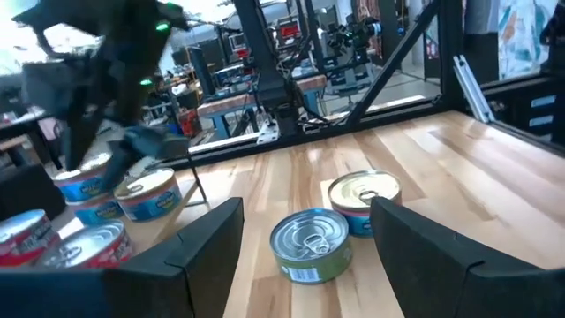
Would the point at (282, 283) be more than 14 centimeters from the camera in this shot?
Yes.

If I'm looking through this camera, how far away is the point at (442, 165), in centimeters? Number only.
42.5

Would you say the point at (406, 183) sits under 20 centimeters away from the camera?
No.

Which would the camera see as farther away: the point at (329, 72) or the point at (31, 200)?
point at (31, 200)

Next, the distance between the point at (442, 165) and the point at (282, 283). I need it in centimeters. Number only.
29.8

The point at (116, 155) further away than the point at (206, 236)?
Yes.

